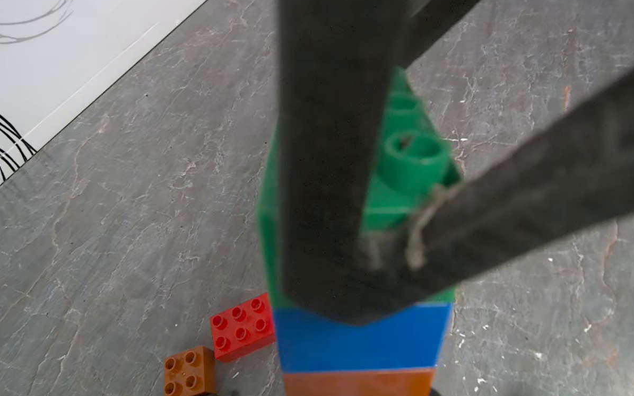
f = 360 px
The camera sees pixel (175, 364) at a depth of 27 cm.
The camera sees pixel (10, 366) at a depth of 33 cm.
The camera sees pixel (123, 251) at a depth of 37 cm.
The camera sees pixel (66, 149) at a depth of 47 cm.
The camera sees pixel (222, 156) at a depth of 40 cm.
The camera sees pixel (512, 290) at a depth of 26 cm.
